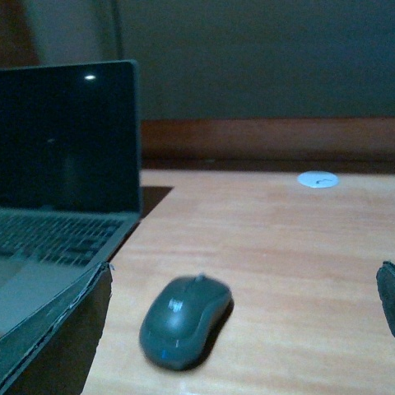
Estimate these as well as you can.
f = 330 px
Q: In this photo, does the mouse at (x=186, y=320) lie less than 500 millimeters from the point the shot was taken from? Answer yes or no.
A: Yes
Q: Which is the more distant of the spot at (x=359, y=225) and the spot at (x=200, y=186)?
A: The spot at (x=200, y=186)
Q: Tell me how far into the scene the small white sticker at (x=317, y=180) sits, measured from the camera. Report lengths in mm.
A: Approx. 539 millimeters
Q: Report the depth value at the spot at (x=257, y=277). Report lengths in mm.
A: Approx. 335 millimeters
